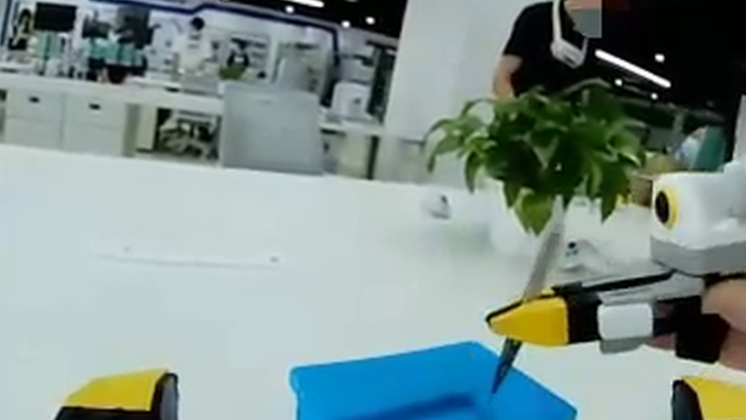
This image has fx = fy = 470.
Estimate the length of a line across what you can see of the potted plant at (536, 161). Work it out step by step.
Real size ≈ 31.7 cm
Opposite edges: (464, 174), (637, 145)
Apparent size = √((637 − 464)² + (174 − 145)²) = 175 px
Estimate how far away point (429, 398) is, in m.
0.34
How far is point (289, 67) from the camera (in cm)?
366.0
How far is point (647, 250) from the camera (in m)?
1.05
